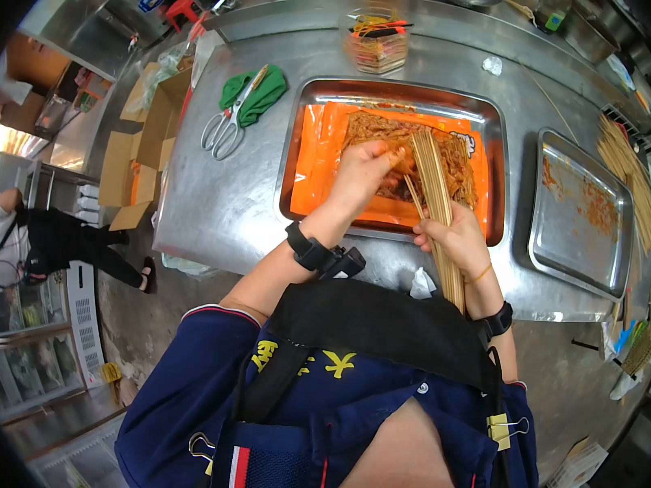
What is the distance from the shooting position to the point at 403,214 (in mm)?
386

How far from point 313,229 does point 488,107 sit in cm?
40.9

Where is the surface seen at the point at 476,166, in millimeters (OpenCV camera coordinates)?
(260, -134, 363)

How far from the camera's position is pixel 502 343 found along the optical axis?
0.836ft

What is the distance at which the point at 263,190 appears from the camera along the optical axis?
0.457m

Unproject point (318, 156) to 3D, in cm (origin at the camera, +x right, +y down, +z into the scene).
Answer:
(-1.3, -15.6, 43.1)

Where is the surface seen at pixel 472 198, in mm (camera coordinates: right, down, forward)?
(216, -67, 321)

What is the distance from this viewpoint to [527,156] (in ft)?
1.181

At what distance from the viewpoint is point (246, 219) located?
0.455 m

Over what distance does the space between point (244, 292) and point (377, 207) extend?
24.0 centimetres

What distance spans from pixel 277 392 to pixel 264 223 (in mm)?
341

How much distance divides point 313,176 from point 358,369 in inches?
13.37

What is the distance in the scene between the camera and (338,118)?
41.6cm

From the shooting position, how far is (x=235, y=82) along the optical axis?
0.440 meters

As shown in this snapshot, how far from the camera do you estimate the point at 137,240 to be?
1.369 metres

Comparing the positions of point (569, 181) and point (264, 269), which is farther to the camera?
point (569, 181)

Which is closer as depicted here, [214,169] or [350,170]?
[350,170]

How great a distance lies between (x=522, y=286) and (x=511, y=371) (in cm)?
17.7

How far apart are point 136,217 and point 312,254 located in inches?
44.74

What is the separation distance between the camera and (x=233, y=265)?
0.465m
